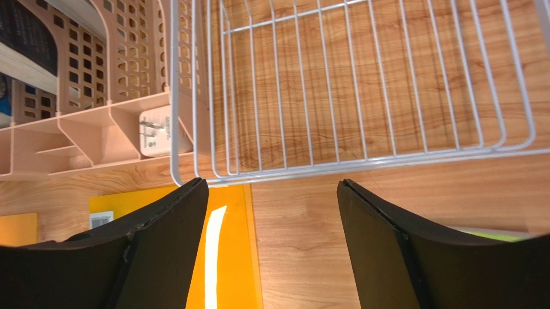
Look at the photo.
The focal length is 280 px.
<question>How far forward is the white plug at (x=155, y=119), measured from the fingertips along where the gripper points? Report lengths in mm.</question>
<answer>About 160 mm.</answer>
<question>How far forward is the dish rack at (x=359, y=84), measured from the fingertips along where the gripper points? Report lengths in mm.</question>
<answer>About 193 mm.</answer>
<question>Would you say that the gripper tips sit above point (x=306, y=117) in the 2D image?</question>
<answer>No.</answer>
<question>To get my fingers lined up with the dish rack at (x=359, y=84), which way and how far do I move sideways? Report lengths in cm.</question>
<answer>Estimate: 10.6 cm to the right.</answer>
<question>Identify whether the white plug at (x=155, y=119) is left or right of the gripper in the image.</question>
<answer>Left, as far as I can tell.</answer>
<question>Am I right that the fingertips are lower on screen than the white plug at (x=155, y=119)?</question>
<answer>Yes.</answer>
